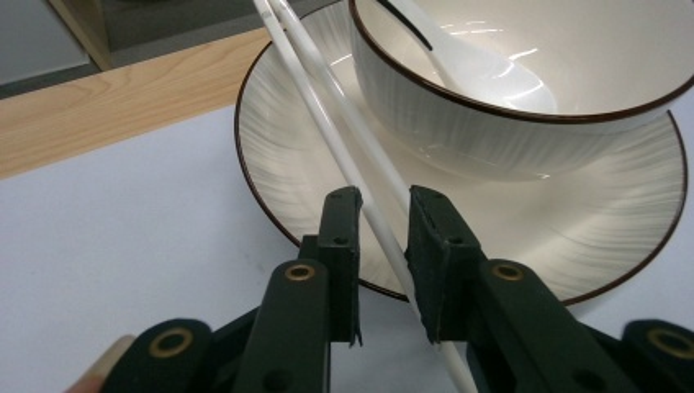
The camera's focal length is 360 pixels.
Input: Which is more close to camera, the spot at column 131, row 17 or the white spoon at column 482, row 69?
Output: Of the spot at column 131, row 17 and the white spoon at column 482, row 69, the lower depth value goes to the white spoon at column 482, row 69.
Input: Compute the depth of the bowl at column 491, row 123 in camera coordinates. No need to be exact.
Output: The photo places the bowl at column 491, row 123 at a depth of 92 mm.
Input: How big is the depth gap between the spot at column 367, row 321 and the spot at column 293, row 284? No need to be exact.
Output: The spot at column 367, row 321 sits deeper in the scene than the spot at column 293, row 284, by 68 mm.
